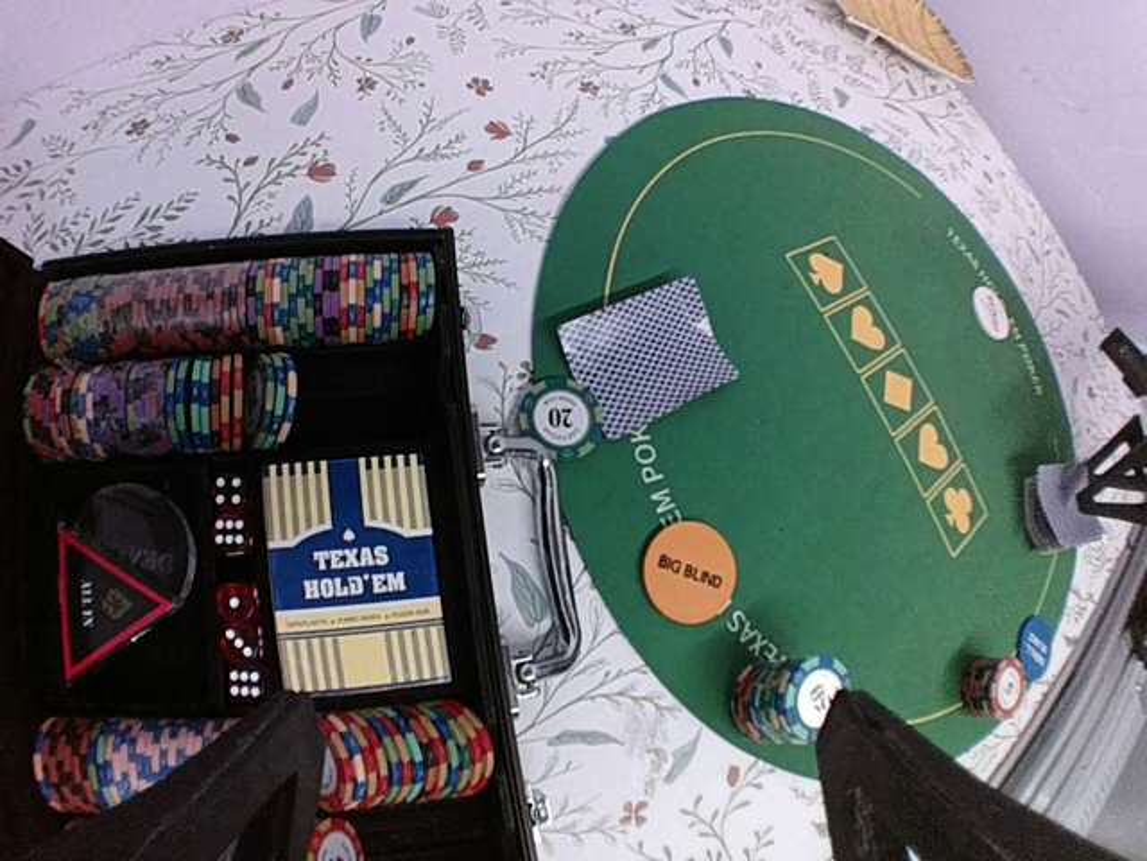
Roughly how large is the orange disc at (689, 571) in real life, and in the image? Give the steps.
Actual span ≈ 4.9 cm
Opposite edges: (689, 521), (689, 623)
Apparent span = 623 - 521 = 102 px
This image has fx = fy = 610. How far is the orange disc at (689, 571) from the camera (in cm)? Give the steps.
Depth = focal length * actual span / apparent span = 610 * 4.9 / 102 = 29.3 cm
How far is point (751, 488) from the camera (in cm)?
30.5
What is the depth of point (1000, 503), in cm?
36.3
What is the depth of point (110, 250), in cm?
24.6
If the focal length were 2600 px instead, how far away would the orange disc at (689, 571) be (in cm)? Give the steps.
Depth = focal length * actual span / apparent span = 2600 * 4.9 / 102 = 124.9 cm
